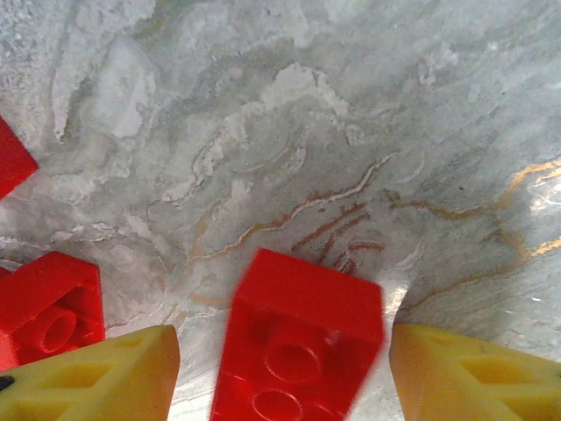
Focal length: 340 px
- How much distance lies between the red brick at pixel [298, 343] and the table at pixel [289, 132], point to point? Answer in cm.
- around 4.5 cm
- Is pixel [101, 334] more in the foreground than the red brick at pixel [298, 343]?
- no
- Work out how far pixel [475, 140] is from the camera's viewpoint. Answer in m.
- around 0.068 m
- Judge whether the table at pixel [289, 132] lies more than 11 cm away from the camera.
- no
